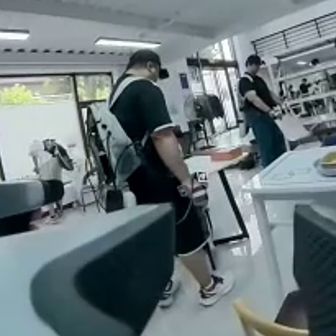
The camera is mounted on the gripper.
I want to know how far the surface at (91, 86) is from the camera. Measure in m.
5.224 meters
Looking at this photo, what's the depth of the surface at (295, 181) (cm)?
97.4 centimeters
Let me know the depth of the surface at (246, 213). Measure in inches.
102.7 inches
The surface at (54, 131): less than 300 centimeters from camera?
Nope
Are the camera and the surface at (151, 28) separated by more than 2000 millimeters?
Yep
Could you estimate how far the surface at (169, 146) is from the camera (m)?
1.225 meters
